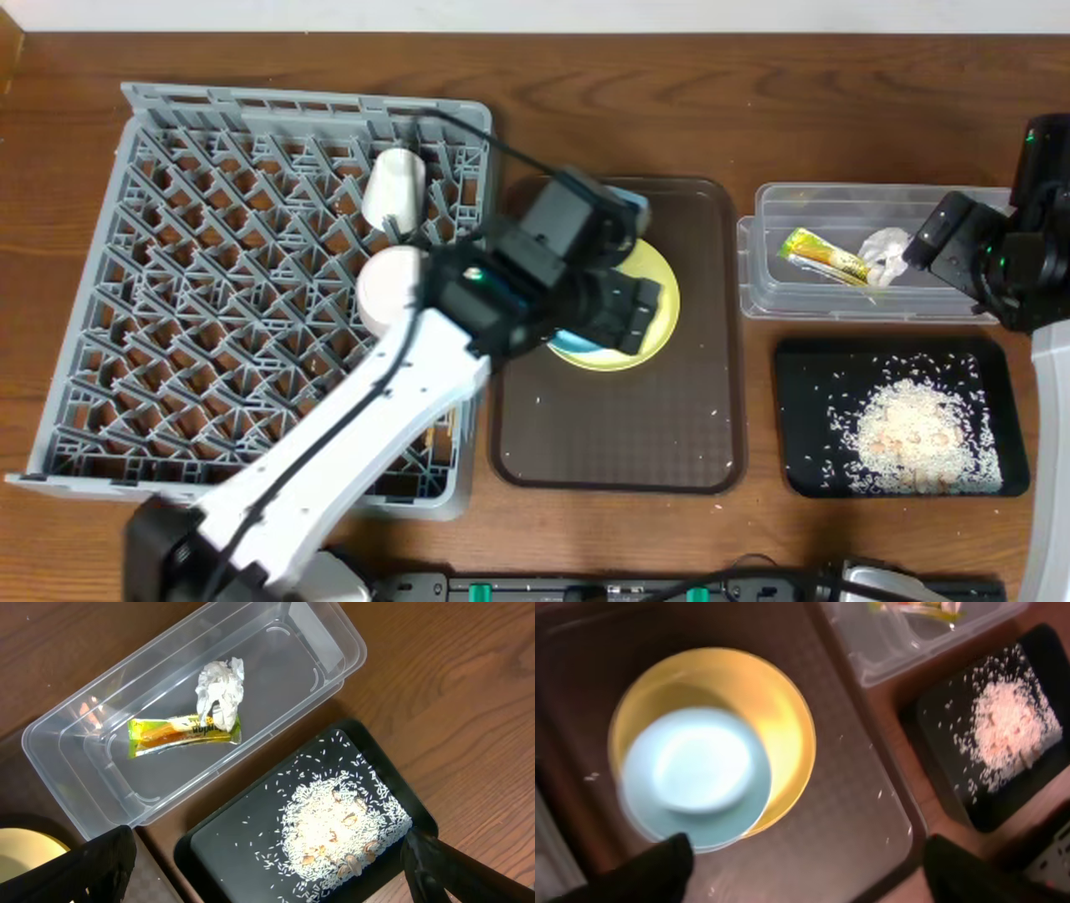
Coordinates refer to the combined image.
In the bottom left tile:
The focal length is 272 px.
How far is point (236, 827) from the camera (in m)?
0.35
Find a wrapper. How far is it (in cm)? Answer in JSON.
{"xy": [180, 731], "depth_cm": 32.4}
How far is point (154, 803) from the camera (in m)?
0.34
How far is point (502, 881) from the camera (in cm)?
6.0
